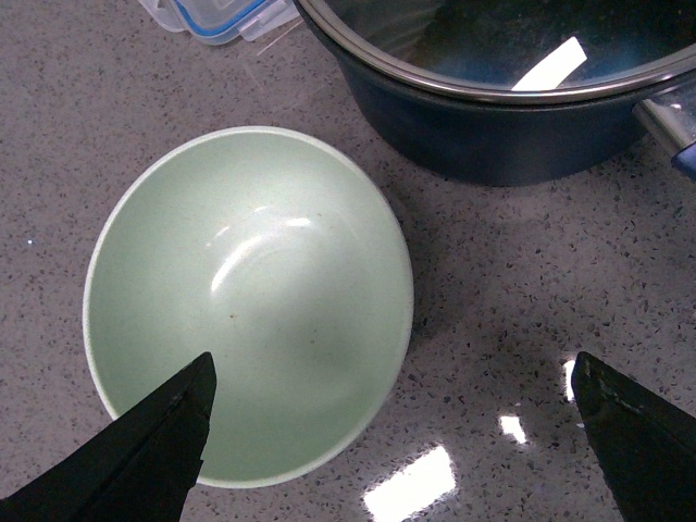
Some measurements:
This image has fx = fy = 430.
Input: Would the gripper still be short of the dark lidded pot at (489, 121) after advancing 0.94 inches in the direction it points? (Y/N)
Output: Y
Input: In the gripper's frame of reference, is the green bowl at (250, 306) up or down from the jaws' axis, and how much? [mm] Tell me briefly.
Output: The gripper should go 52 millimetres down.
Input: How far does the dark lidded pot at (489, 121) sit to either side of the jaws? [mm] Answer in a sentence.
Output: Laterally, the dark lidded pot at (489, 121) lies away from the gripper tips by 34 millimetres right.
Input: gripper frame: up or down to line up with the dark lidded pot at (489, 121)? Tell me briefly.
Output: Shift up.
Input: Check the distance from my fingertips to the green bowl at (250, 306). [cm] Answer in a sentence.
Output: The green bowl at (250, 306) lies roughly 12.2 centimetres from the fingertips.
